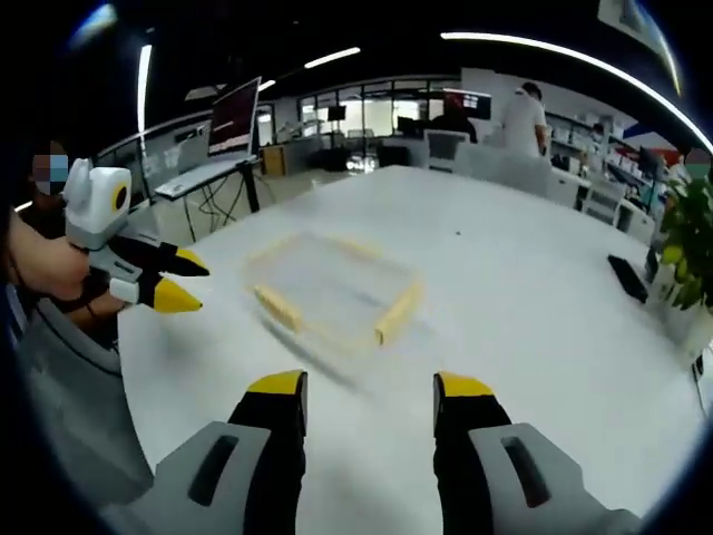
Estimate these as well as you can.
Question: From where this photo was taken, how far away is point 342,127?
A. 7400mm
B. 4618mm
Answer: B. 4618mm

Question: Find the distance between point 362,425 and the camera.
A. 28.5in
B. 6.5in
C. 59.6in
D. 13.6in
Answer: B. 6.5in

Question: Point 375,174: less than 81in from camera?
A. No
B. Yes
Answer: B. Yes

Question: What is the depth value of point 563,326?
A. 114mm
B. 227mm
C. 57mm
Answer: B. 227mm

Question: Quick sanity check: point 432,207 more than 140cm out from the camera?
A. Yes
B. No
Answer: B. No

